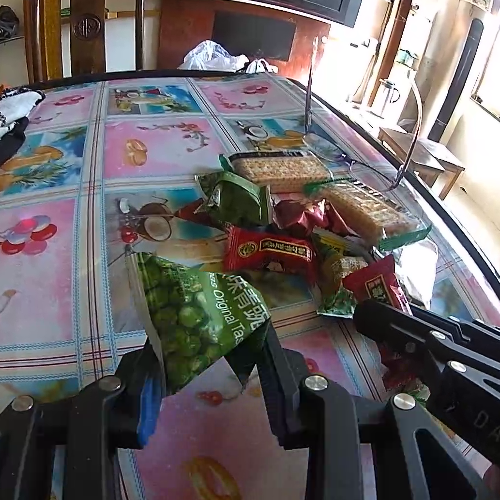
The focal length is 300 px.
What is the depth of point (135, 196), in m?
0.233
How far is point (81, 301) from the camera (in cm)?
16.4
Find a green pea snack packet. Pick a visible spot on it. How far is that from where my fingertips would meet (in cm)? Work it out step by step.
Where the fingertips would meet: at (212, 326), depth ≈ 13.1 cm
Green pea snack packet: at (196, 316), depth ≈ 9.1 cm
Ahead = object depth - fingertip depth = 9.1 - 13.1 = -4.0 cm
Right of the fingertips ≈ -0.5 cm
Down from the fingertips ≈ -1.4 cm
Distance = √(ahead² + right² + down²) = √((-4.0)² + (-0.5)² + (-1.4)²) = 4.3 cm
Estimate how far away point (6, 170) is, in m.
0.244
